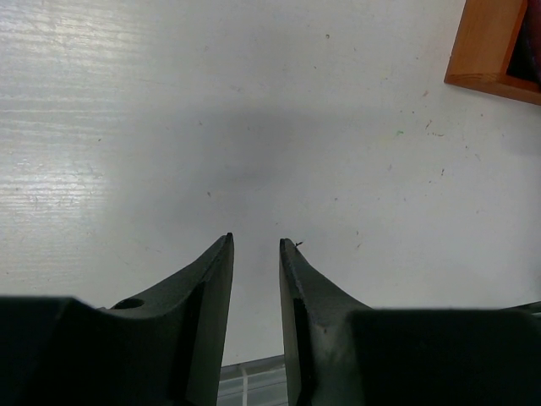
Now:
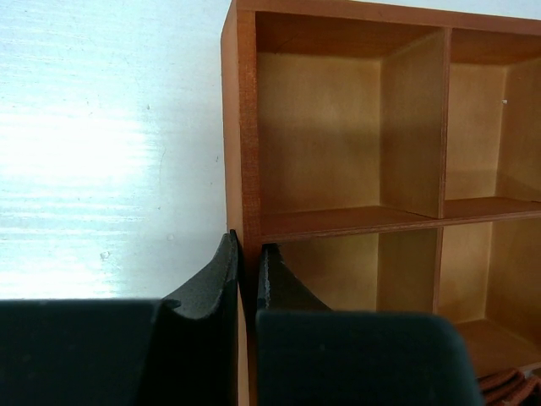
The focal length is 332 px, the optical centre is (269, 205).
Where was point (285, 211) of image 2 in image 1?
out of view
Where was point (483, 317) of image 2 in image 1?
out of view
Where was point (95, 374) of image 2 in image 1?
on the gripper
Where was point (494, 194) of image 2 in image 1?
out of view
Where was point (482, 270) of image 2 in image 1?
out of view
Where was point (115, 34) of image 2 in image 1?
out of view
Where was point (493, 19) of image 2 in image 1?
out of view
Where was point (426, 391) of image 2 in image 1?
on the gripper
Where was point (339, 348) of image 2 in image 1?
on the gripper
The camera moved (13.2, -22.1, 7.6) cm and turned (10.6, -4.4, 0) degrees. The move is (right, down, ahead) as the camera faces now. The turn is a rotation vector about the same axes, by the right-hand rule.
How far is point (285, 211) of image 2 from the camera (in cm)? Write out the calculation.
In image 1: out of view, so can't triangulate
Estimated depth ~ 17.4 cm
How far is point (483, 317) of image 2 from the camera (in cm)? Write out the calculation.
In image 1: out of view, so can't triangulate
Estimated depth ~ 21.8 cm
